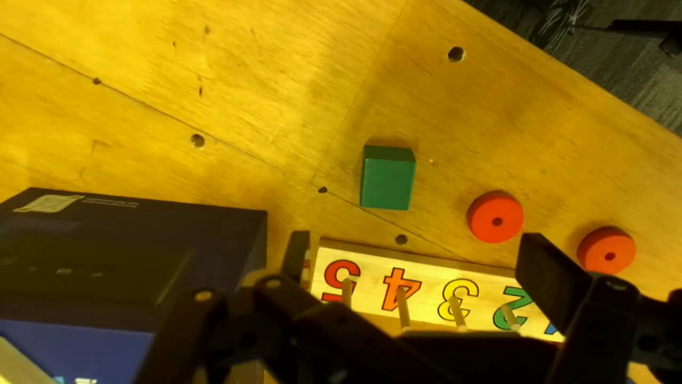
gripper aperture needed for the green block at (x=388, y=179)?

0.032m.

If I'm looking through this camera, how far away is the green block at (x=388, y=179)?

0.240m.

camera to the blue box at (x=106, y=288) distance pls

0.193m.

Please report the distance between the lens and the table at (x=256, y=70).

0.240m.

The numbered peg rack at (x=429, y=298) is how far from the camera?

0.295m.

